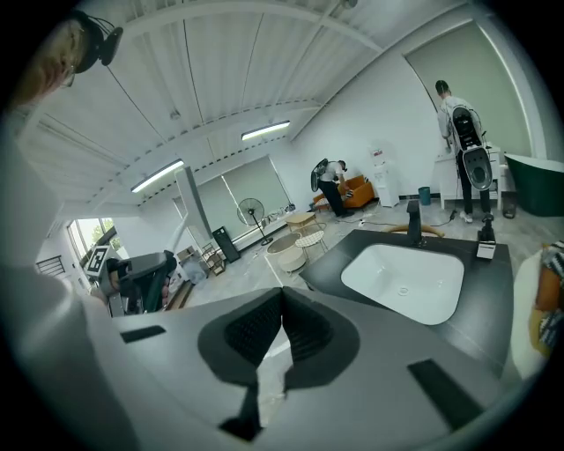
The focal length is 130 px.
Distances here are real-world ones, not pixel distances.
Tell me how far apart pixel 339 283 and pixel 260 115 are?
2827 mm

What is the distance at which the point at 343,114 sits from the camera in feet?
7.50

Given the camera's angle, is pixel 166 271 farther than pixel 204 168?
No

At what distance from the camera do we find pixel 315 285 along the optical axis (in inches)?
20.62

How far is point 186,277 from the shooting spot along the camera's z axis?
3261 millimetres

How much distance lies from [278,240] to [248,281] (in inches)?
36.00

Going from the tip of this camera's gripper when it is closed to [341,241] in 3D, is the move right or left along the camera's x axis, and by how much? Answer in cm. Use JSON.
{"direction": "right", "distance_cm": 35.4}

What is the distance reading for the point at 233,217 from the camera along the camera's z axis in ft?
12.77

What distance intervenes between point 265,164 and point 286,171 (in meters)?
0.75

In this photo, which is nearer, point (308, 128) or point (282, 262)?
point (282, 262)

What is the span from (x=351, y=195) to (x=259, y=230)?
8.768ft

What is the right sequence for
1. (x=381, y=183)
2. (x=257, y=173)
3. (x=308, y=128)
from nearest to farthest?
(x=381, y=183)
(x=308, y=128)
(x=257, y=173)

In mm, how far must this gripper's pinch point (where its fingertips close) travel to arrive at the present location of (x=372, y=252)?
628

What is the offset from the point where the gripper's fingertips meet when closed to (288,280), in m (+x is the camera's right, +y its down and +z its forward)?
(0.099, 0.755, 1.650)

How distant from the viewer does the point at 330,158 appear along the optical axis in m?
3.29

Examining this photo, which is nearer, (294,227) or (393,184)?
(393,184)

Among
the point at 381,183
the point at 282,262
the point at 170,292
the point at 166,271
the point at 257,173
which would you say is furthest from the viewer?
the point at 257,173

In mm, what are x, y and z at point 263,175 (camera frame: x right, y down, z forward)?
(-593, -1535, 4221)

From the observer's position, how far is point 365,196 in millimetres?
2613

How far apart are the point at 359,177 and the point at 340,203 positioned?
78.0 cm

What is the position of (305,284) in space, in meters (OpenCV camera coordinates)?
(0.288, 0.763, 1.544)

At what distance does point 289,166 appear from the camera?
14.378 ft

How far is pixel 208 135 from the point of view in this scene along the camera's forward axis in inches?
74.22

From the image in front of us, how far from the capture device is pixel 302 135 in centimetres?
367.5

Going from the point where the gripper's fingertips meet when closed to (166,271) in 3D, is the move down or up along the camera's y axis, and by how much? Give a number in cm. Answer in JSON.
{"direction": "down", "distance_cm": 3.6}

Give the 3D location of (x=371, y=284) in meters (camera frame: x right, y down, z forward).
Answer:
(0.347, 0.243, 0.432)

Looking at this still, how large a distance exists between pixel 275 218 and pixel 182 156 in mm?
3054
